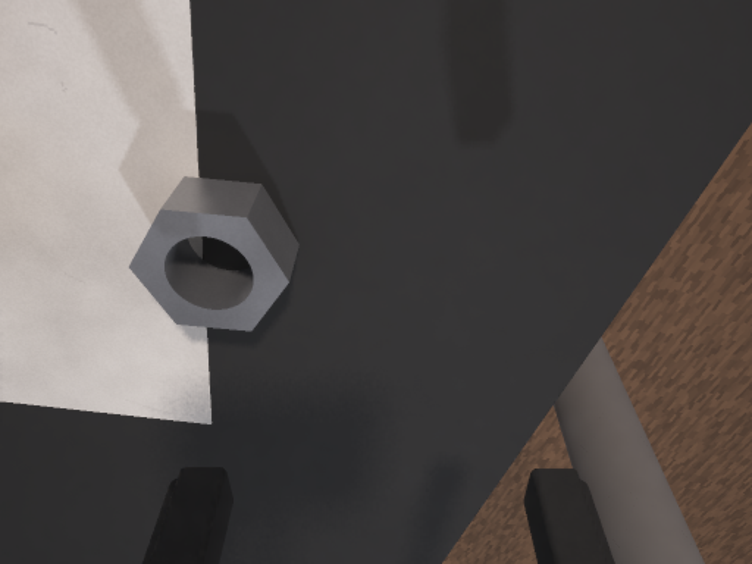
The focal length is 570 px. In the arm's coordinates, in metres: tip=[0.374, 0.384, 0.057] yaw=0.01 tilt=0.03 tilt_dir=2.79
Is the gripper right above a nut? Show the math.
Nut: at (201, 281)
Where the gripper would land: (383, 309)
Error right in the image ≈ -0.056 m
Error up in the image ≈ 0.017 m
Image right, in the arm's axes = (cos(yaw), sin(yaw)) = (cos(0.01), sin(0.01)) = (1.000, 0.010)
Image up, in the arm's axes = (-sin(yaw), cos(yaw)) = (-0.010, 1.000)
Move = error right × image right + error up × image up = -0.056 × (1.000, 0.010) + 0.017 × (-0.010, 1.000) = (-0.056, 0.016) m
Target = tip + move = (0.374, 0.384) + (-0.056, 0.016) = (0.318, 0.400) m
Length of the move = √((-0.056)² + 0.016²) = 0.058 m
Lined up (within 0.02 m)? 0.058 ≥ 0.02, so no
